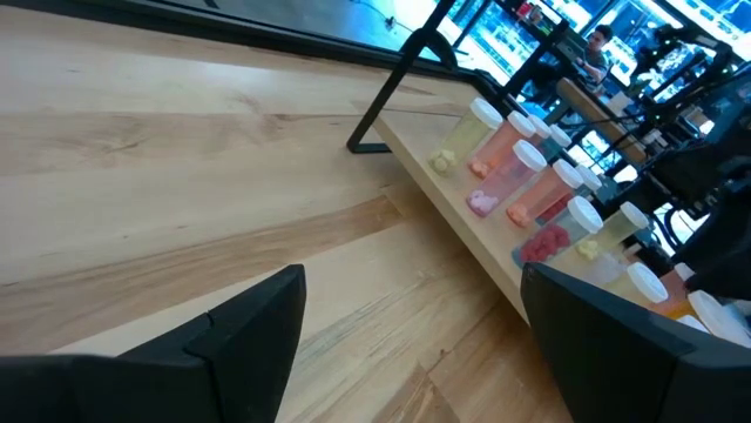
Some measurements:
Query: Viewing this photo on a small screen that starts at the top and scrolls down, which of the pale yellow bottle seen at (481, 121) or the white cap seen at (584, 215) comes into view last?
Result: the white cap
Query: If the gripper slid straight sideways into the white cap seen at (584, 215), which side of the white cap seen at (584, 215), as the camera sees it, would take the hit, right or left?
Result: left
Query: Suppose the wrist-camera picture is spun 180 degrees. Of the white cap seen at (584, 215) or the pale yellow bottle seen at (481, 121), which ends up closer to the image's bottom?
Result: the pale yellow bottle
